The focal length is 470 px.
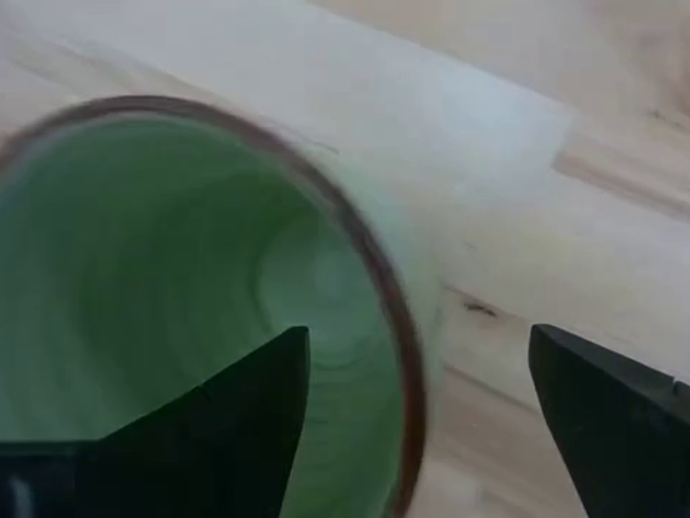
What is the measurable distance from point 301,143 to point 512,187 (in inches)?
3.04

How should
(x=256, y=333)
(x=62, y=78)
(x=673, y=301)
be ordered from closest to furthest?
(x=673, y=301) → (x=256, y=333) → (x=62, y=78)

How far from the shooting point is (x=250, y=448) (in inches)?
2.83

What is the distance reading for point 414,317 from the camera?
6.59 inches

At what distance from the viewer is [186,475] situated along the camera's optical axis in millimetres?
54

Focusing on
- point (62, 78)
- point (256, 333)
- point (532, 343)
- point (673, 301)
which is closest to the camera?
point (532, 343)

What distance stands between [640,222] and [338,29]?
0.122 meters

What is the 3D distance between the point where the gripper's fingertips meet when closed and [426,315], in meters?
0.059

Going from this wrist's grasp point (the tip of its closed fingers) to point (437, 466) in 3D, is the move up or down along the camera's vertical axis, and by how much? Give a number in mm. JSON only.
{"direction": "down", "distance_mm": 58}

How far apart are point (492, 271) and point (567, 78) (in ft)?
0.220

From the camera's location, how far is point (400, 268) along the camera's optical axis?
0.548 feet

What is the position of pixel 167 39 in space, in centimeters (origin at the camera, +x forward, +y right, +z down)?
(18.6, -6.9, -8.5)

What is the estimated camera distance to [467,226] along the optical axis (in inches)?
6.28

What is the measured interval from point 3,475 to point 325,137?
0.148m

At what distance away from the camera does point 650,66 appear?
0.139 m

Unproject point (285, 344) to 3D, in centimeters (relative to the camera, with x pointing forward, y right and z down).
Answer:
(9.4, -1.2, 1.7)

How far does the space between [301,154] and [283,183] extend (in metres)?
0.012

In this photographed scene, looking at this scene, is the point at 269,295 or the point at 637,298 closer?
the point at 637,298

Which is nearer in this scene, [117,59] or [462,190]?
[462,190]

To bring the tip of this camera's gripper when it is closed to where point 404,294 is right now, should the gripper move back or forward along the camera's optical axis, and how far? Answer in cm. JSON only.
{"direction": "forward", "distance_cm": 5.9}

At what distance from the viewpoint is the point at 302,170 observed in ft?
0.569

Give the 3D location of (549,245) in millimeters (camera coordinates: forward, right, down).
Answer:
(152, 69, -5)

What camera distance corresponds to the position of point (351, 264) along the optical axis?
0.561 ft

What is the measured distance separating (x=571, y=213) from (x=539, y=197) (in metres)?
0.011

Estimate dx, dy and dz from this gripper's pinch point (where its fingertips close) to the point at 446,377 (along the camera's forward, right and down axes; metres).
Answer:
(0.058, 0.019, 0.024)

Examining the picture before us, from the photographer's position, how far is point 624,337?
148 mm
